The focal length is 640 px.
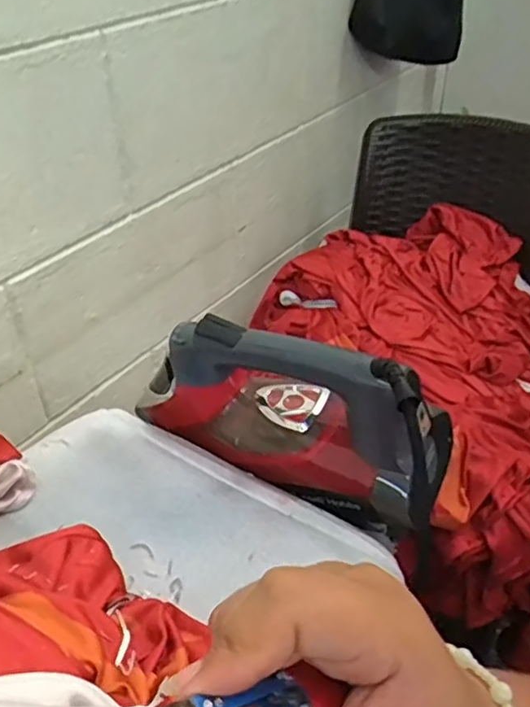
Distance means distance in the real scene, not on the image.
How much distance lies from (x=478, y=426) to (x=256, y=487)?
15.98 inches

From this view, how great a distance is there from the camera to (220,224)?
96.1 centimetres

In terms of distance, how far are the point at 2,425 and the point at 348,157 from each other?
0.855 metres

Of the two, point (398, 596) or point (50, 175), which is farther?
point (50, 175)

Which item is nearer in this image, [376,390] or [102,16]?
[376,390]

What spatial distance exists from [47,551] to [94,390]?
467 mm

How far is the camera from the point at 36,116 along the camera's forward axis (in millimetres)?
644

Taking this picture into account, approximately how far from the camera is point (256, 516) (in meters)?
0.475

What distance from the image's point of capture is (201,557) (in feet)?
1.461

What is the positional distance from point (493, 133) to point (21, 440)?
2.602 ft

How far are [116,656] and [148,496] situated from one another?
15.8cm

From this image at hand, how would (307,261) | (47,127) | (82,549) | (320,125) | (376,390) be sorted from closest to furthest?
(82,549) < (376,390) < (47,127) < (307,261) < (320,125)

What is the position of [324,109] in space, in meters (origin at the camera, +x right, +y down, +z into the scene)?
(0.099, -0.411, 1.104)

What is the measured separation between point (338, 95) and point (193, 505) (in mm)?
869

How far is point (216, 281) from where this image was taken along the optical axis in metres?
0.991

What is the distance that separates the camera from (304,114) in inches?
41.38

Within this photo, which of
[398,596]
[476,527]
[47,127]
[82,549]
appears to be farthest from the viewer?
[476,527]

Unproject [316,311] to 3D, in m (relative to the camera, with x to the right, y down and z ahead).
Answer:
(0.075, -0.062, 0.955)

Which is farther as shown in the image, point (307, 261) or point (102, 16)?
point (307, 261)

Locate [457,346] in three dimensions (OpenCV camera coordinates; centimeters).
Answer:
(27.1, -0.8, 91.7)

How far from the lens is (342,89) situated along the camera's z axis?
3.717 feet

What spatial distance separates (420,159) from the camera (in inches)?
42.15

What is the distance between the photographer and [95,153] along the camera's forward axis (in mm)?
720
